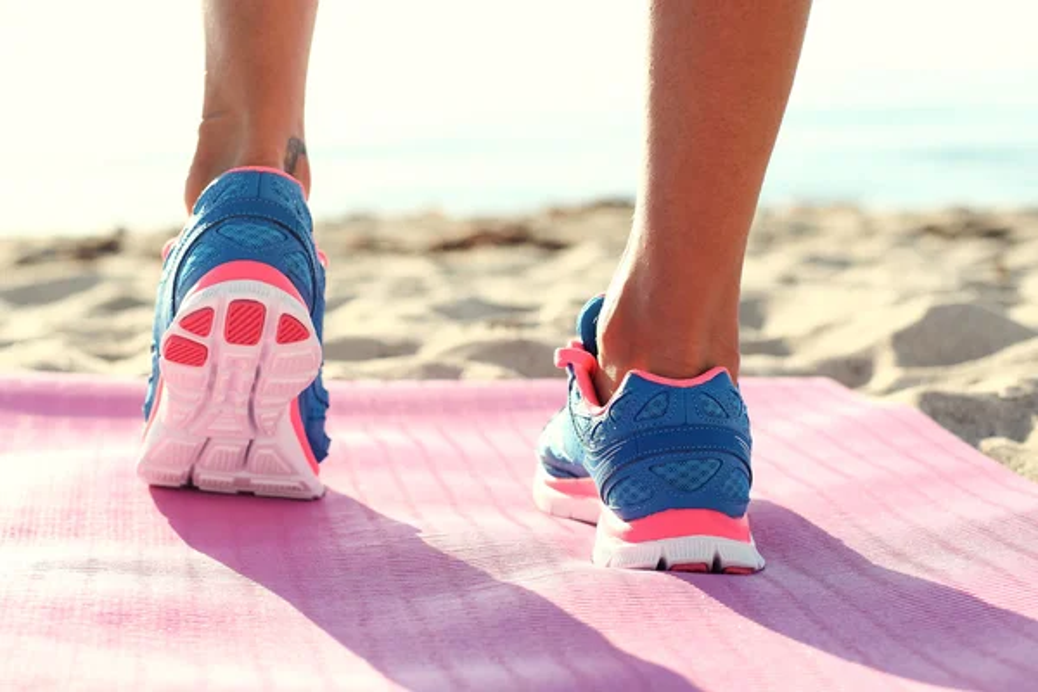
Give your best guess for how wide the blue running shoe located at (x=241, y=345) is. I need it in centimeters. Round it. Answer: around 8 cm
